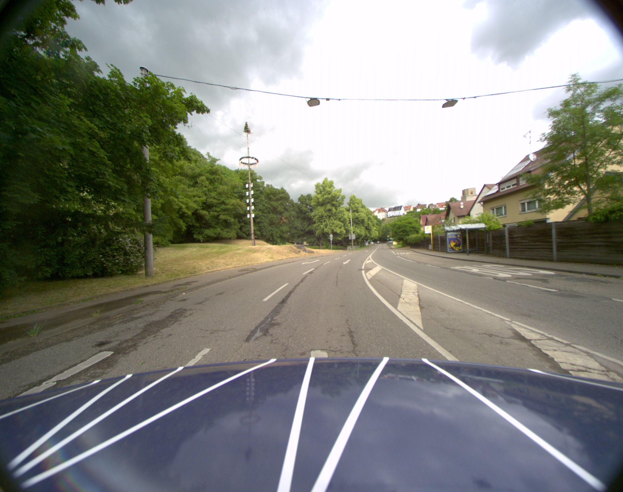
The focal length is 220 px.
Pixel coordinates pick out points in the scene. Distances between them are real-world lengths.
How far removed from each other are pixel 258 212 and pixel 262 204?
312 centimetres

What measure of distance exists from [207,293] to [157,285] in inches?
113

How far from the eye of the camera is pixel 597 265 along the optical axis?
9538 millimetres

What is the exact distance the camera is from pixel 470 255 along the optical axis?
1913cm

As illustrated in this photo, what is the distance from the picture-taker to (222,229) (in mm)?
40756

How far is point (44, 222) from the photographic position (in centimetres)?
691

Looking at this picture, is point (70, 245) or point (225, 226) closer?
point (70, 245)

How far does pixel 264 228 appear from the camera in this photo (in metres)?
48.6

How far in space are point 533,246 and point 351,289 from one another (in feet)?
39.8

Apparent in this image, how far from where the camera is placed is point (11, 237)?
5.70m

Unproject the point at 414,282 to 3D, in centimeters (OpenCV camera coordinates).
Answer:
(423, 142, 911)

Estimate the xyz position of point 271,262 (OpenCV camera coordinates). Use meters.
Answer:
(-3.85, 1.34, 20.36)

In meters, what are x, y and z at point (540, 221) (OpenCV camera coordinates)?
(23.43, -2.80, 22.48)

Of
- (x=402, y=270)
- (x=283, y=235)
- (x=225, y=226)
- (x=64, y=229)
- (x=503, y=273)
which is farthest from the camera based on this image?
(x=283, y=235)

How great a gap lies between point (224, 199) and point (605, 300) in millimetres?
40270

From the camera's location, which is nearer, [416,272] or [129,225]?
[129,225]

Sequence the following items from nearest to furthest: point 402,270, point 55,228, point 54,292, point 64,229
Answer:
point 55,228 → point 64,229 → point 54,292 → point 402,270

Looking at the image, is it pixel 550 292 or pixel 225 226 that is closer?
pixel 550 292

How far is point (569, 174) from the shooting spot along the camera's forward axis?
1020cm

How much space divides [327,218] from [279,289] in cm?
3771

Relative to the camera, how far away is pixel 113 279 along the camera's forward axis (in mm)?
10024

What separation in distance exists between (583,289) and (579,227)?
219 inches

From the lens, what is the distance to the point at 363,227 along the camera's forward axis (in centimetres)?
5886
